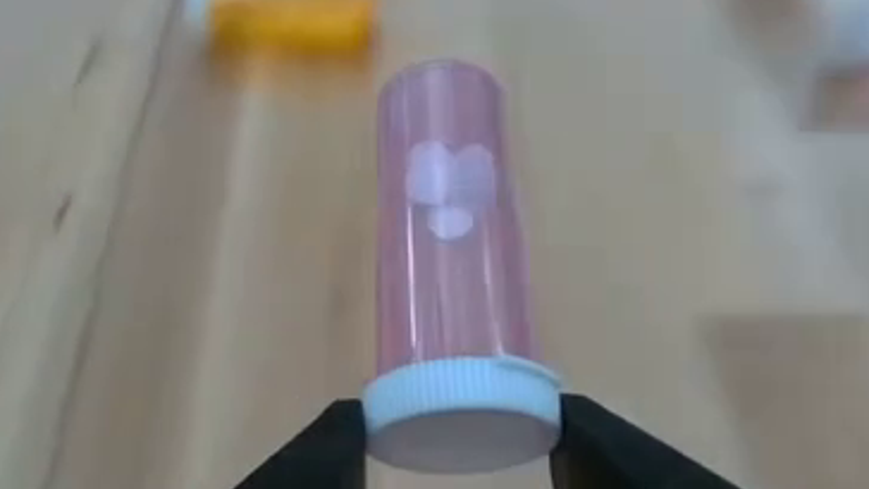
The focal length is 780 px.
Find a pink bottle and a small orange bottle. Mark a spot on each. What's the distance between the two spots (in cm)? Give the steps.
Pink bottle: pixel (459, 399), depth ≈ 9.2 cm
Small orange bottle: pixel (294, 10), depth ≈ 27.1 cm
Difference in the image plane ≈ 12.1 cm
Depth difference = 27.1 - 9.2 = 17.9 cm
Total distance = √(difference in the image plane² + depth difference²) = √(12.1² + 17.9²) = 21.6 cm
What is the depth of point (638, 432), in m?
0.093
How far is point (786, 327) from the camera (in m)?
0.207
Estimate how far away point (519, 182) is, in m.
0.240
